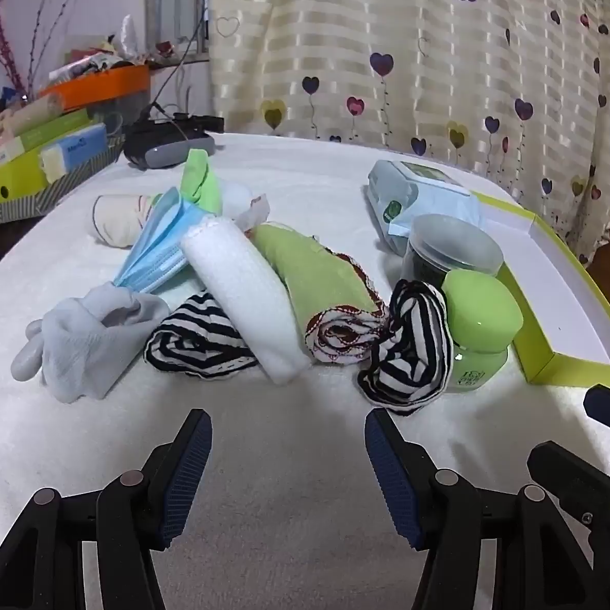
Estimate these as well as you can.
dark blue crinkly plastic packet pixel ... Not in view.
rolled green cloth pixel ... (324, 287)
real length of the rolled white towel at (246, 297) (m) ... 0.100
